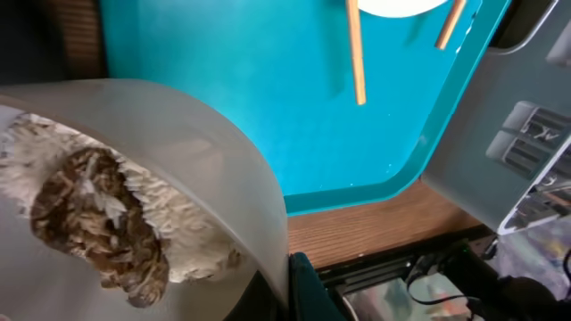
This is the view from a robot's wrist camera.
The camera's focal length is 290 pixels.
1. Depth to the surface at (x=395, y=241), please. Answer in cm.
About 43.7 cm.
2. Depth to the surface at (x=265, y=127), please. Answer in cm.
About 22.9 cm.
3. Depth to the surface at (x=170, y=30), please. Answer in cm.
About 16.6 cm.
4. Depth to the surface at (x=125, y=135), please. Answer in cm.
About 6.5 cm.
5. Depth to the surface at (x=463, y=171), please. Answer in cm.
About 31.6 cm.
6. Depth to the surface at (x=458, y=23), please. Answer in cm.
About 25.2 cm.
